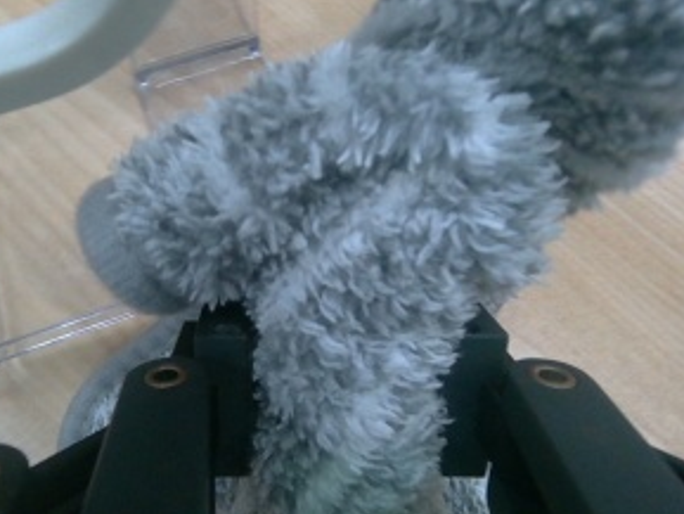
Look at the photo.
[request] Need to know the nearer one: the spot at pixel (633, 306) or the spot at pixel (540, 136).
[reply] The closer one is the spot at pixel (540, 136).
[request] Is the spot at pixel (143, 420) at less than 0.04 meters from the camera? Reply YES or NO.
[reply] NO
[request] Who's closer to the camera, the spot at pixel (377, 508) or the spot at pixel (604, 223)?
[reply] The nearer one is the spot at pixel (377, 508).
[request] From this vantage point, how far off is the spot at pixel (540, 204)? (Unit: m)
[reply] The camera is 0.07 meters from the spot at pixel (540, 204).
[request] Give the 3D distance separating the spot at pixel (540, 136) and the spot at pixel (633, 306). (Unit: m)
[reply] I get 0.10 meters.
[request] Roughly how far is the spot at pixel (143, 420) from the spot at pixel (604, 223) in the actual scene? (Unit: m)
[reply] About 0.14 meters, straight-line.
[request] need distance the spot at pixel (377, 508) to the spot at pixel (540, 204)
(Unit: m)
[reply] ~0.05 meters
